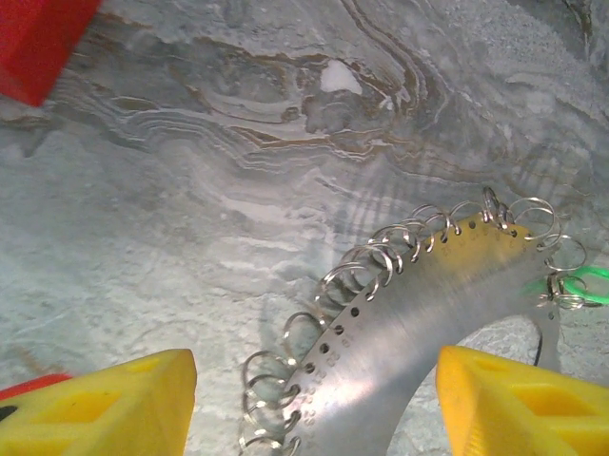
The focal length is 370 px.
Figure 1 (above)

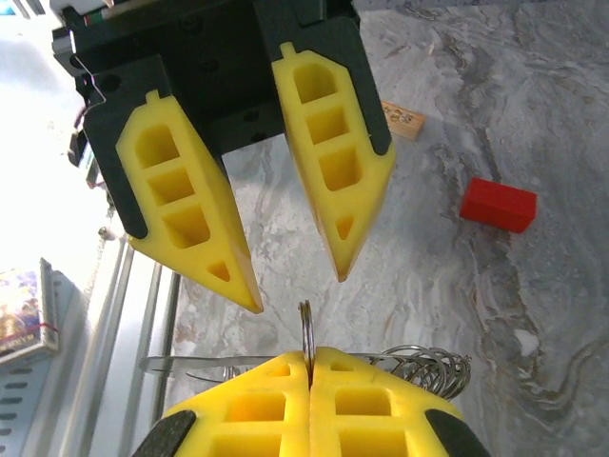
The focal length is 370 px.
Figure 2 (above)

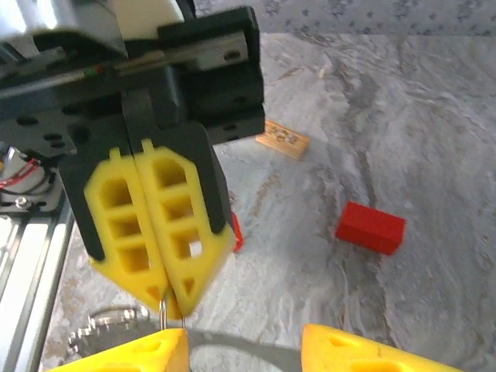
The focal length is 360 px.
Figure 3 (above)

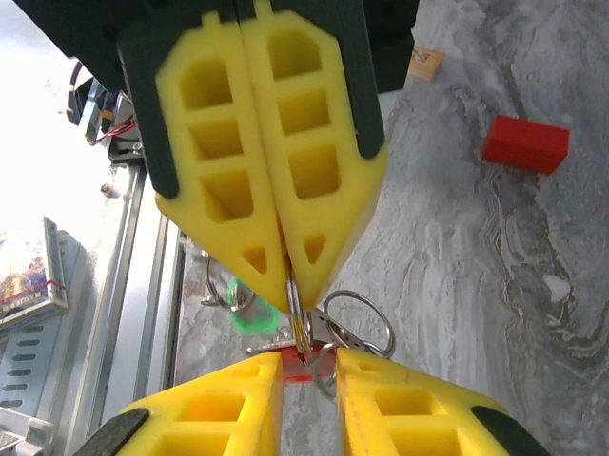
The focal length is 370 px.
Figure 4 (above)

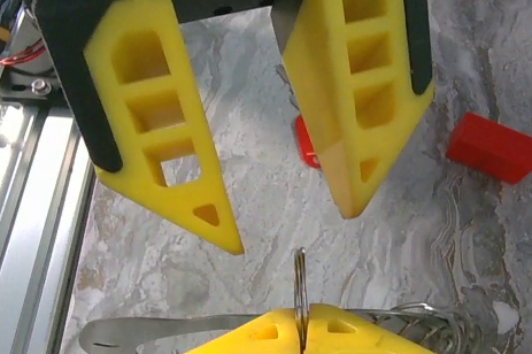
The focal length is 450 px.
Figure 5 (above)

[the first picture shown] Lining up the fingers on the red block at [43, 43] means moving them 3.7 inches to the left and 2.9 inches up.
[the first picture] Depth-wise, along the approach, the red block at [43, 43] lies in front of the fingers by 2.8 inches.
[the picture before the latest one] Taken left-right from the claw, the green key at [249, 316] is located 1.7 inches to the left.
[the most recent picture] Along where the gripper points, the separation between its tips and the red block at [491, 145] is 9.6 inches.
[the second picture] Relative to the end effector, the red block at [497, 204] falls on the right.
